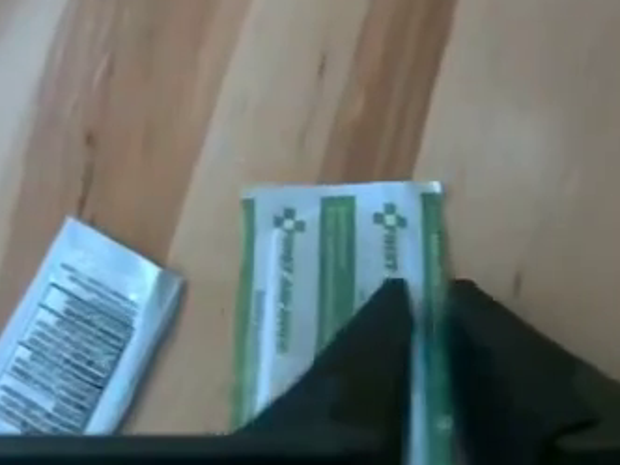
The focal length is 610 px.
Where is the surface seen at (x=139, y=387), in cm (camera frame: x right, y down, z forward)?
(-3.1, 2.8, 11.6)

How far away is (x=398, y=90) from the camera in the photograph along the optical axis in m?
0.112

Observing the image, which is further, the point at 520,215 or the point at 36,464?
the point at 520,215

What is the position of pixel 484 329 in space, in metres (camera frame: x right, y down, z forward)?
(0.024, 0.013, 0.081)

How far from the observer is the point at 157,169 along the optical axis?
12.3 centimetres

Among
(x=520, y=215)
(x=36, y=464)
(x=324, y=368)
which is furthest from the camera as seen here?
(x=520, y=215)

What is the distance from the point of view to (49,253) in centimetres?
12.5

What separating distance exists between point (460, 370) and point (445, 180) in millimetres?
35

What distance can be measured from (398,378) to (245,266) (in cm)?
4.9

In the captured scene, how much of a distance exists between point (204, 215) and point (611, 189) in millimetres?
75

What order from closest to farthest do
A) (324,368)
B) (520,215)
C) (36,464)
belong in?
(36,464), (324,368), (520,215)

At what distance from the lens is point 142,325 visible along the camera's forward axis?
117mm

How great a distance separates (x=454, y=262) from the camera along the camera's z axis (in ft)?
0.343

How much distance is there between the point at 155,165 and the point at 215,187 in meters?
0.014

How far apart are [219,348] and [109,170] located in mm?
43

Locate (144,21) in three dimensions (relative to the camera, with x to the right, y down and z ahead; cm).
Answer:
(-3.4, -4.4, 13.0)

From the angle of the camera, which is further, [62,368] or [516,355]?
[62,368]

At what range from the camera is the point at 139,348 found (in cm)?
11.7

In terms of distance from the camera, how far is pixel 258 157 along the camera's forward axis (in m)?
0.118

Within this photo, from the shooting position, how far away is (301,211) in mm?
113

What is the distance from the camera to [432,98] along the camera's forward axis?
11.0 cm

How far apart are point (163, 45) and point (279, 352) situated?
0.068 meters

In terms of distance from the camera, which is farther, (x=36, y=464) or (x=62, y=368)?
(x=62, y=368)
